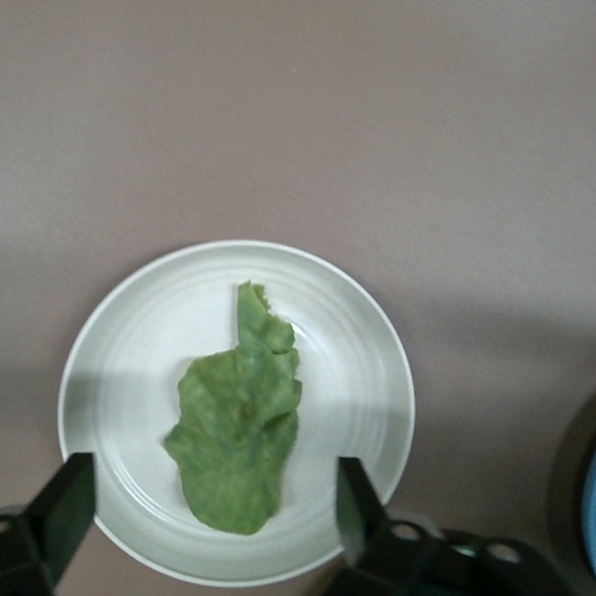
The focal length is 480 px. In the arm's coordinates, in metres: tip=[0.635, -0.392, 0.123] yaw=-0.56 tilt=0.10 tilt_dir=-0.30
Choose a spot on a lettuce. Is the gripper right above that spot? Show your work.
Lettuce: at (236, 428)
Going straight down, the gripper lands at: (210, 400)
Error right in the picture ≈ 0.014 m
Error up in the picture ≈ -0.017 m
Picture right, in the arm's axes = (cos(yaw), sin(yaw)) = (cos(-0.56), sin(-0.56)) = (0.847, -0.531)
Picture up, in the arm's axes = (-sin(yaw), cos(yaw)) = (0.531, 0.847)
Move = error right · picture right + error up · picture up = 0.014 · (0.847, -0.531) + (-0.017) · (0.531, 0.847) = (0.003, -0.022) m
Goal = tip + move = (0.635, -0.392) + (0.003, -0.022) = (0.638, -0.414) m
Distance to move = √(0.003² + (-0.022)²) = 0.022 m
Lined up (within 0.02 m)? 0.022 ≥ 0.02, so no
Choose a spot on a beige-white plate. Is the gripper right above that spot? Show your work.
Beige-white plate: at (124, 360)
Going straight down, the gripper lands at: (210, 400)
Error right in the picture ≈ -0.048 m
Error up in the picture ≈ 0.024 m
Picture right, in the arm's axes = (cos(yaw), sin(yaw)) = (cos(-0.56), sin(-0.56)) = (0.847, -0.531)
Picture up, in the arm's axes = (-sin(yaw), cos(yaw)) = (0.531, 0.847)
Move = error right · picture right + error up · picture up = -0.048 · (0.847, -0.531) + 0.024 · (0.531, 0.847) = (-0.028, 0.046) m
Goal = tip + move = (0.635, -0.392) + (-0.028, 0.046) = (0.607, -0.346) m
Distance to move = √((-0.028)² + 0.046²) = 0.054 m
Lined up (within 0.02 m)? 0.054 ≥ 0.02, so no
